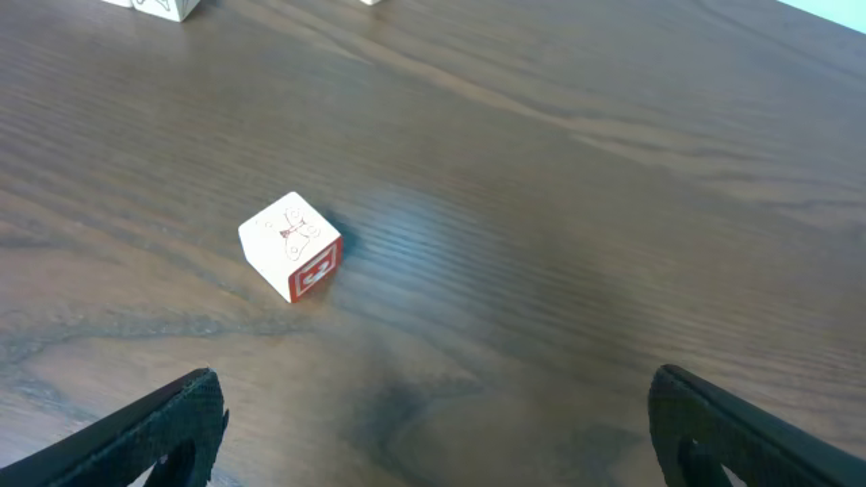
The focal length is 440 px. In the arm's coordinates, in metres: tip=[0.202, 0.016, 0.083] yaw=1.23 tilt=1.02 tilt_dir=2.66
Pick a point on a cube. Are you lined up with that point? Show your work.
Cube: pixel (290, 238)
Spot straight below the gripper: (378, 456)
Gap right in the picture ≈ -0.045 m
Gap up in the picture ≈ 0.076 m
Picture right, in the arm's axes = (cos(yaw), sin(yaw)) = (cos(1.23), sin(1.23)) = (0.334, 0.942)
Picture up, in the arm's axes = (-sin(yaw), cos(yaw)) = (-0.942, 0.334)
Move = gap right × picture right + gap up × picture up = -0.045 × (0.334, 0.942) + 0.076 × (-0.942, 0.334) = (-0.087, -0.017) m
Goal = tip + move = (0.202, 0.016) + (-0.087, -0.017) = (0.115, -0.001) m
Length of the move = √((-0.087)² + (-0.017)²) = 0.089 m
Lined up (within 0.02 m)? 0.089 ≥ 0.02, so no
